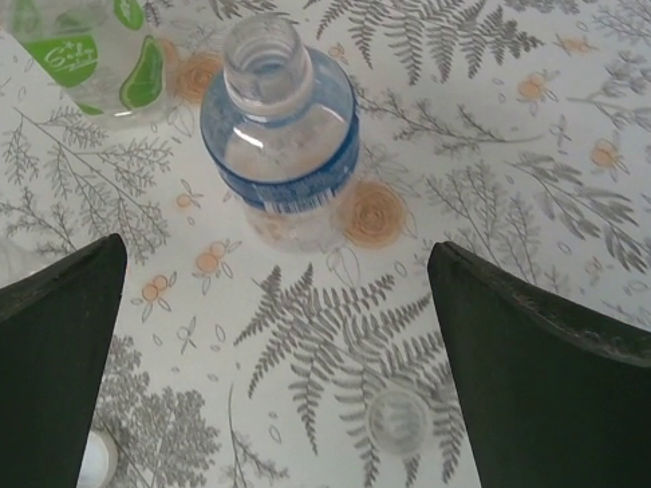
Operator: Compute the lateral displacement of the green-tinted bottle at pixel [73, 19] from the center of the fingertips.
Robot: left by 100 mm
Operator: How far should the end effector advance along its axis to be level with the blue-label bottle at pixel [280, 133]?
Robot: 56 mm
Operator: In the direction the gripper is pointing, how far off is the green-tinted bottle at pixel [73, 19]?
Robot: 142 mm
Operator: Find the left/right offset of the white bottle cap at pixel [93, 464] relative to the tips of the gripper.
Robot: left by 95 mm
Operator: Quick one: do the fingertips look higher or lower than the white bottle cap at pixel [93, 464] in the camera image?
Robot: higher
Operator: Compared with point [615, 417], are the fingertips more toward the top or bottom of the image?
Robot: top
